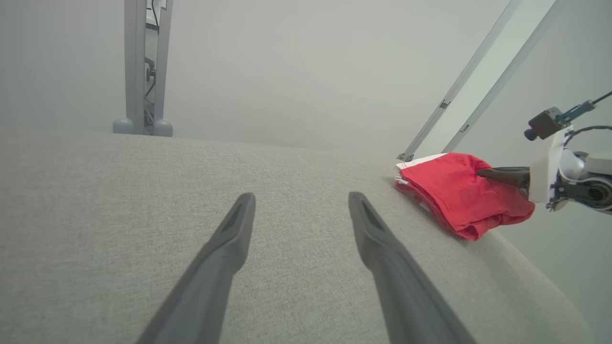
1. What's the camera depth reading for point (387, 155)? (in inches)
40.7
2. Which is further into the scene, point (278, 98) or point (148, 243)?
point (278, 98)
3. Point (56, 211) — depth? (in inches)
6.3
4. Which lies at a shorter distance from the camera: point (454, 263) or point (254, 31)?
point (454, 263)
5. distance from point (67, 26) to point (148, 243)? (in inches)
17.7
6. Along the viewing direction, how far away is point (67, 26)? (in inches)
14.5
